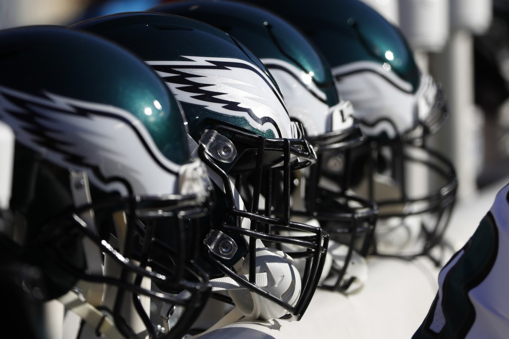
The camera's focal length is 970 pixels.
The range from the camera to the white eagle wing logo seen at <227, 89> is 90.9 cm.
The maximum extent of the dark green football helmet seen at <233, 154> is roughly 30.6 cm.
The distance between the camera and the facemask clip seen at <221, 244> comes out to 90.1 cm.
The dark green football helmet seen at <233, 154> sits 90.2 cm from the camera.
